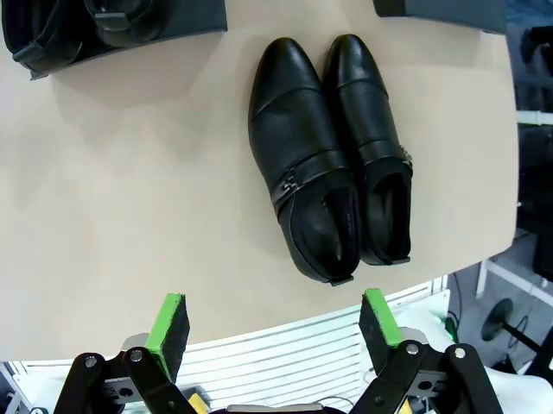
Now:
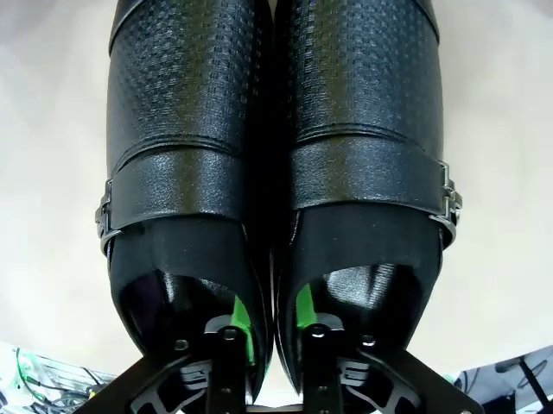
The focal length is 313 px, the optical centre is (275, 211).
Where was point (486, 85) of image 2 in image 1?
[410, 113]
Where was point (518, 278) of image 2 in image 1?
[454, 206]
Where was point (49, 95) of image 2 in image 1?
[201, 142]
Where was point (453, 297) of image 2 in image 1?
[421, 223]
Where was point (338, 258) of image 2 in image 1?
[380, 177]
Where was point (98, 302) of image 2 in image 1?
[228, 272]
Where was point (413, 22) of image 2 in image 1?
[380, 99]
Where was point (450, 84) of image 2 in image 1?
[393, 117]
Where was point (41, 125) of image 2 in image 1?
[195, 160]
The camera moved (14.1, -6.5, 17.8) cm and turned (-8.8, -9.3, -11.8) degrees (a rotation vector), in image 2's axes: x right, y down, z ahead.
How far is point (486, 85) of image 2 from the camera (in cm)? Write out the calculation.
Same point in image 1: (410, 113)
Lens distortion: too large to triangulate
Depth by eye ~ 15.3 cm
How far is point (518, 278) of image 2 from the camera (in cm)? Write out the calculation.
Same point in image 1: (454, 206)
Lens distortion: too large to triangulate
Depth by eye ~ 21.2 cm
